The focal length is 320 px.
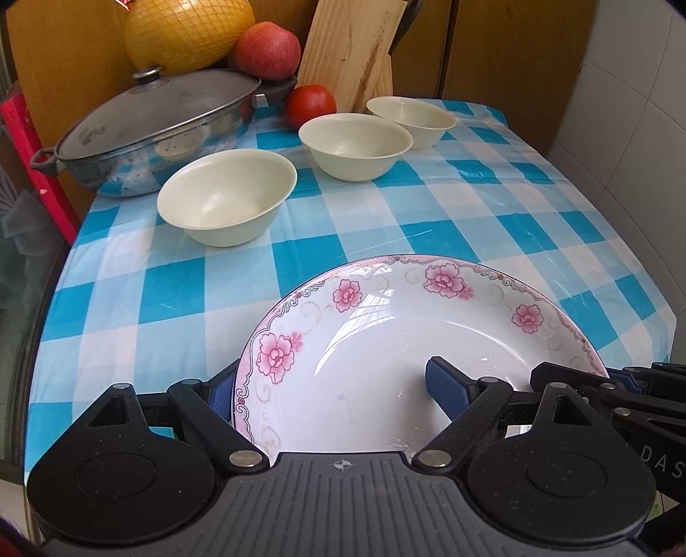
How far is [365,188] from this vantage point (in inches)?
12.20

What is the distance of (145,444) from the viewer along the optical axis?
0.190 ft

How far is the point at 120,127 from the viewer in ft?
0.735

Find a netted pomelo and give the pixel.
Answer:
(185, 30)

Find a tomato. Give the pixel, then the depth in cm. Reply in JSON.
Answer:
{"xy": [309, 105], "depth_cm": 35.4}

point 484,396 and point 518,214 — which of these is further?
point 518,214

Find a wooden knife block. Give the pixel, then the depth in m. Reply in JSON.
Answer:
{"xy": [347, 56], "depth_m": 0.347}

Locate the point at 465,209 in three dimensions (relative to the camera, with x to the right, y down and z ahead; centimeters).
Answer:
(12.4, -8.2, 30.1)

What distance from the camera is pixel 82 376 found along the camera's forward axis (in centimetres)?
16.9

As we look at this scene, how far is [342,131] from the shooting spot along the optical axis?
0.333m

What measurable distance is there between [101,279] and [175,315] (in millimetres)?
96

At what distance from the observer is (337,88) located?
0.386m

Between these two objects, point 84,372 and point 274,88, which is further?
point 274,88

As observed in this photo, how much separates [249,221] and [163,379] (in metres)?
0.121

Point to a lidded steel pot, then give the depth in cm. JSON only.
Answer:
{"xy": [150, 124], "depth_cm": 22.8}

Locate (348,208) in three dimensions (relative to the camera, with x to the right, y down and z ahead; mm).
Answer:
(5, -76, 289)

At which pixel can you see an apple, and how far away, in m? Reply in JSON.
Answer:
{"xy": [268, 49], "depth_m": 0.281}

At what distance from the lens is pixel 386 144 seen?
325 millimetres

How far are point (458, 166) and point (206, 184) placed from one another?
290 mm

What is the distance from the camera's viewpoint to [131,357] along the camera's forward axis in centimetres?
18.4

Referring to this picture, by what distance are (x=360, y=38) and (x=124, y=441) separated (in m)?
0.462

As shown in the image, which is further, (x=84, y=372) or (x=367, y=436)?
(x=84, y=372)
